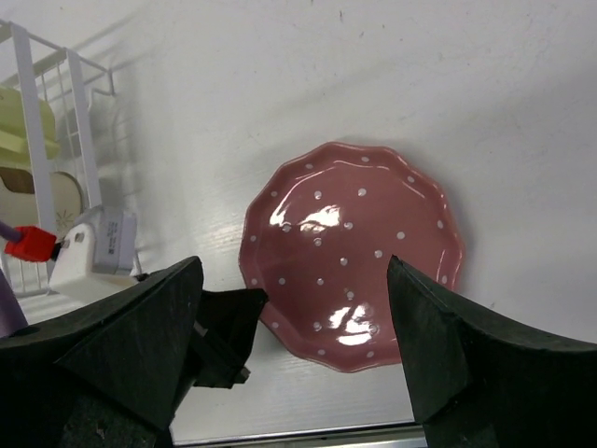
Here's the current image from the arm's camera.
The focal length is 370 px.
how far is the pink plate located at <342, 207> off the gripper centerline, left or right, in cm? Return JSON. Positive means left.
=> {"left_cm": -3.7}
I need to center on the pale yellow-green mug located at <13, 134>. Shift left or right? Return JSON.
=> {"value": "left"}
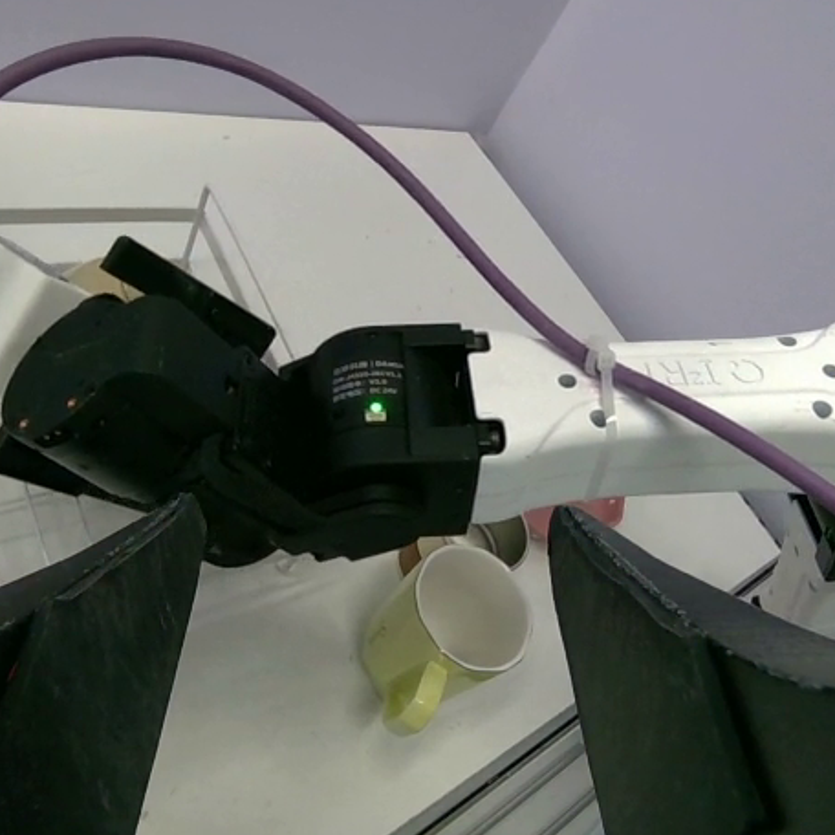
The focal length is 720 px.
how far is the mug located at <451, 628> off the gripper centerline, left or right, in cm? Return JSON. Positive means left.
=> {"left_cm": -3.7}
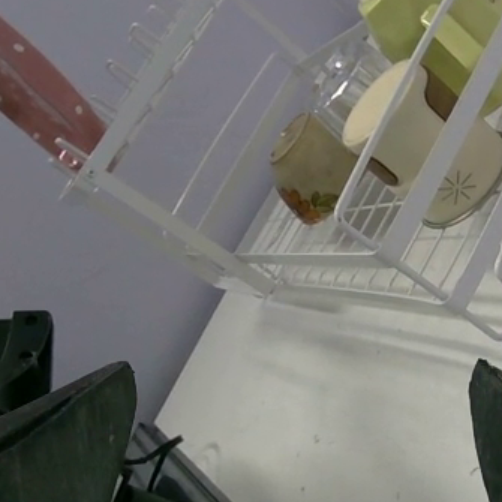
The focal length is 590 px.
how far is the pink plate located at <17, 78> off the gripper centerline, left or right, in cm? Return JSON. Use signs: + is left.
=> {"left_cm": 23.0}
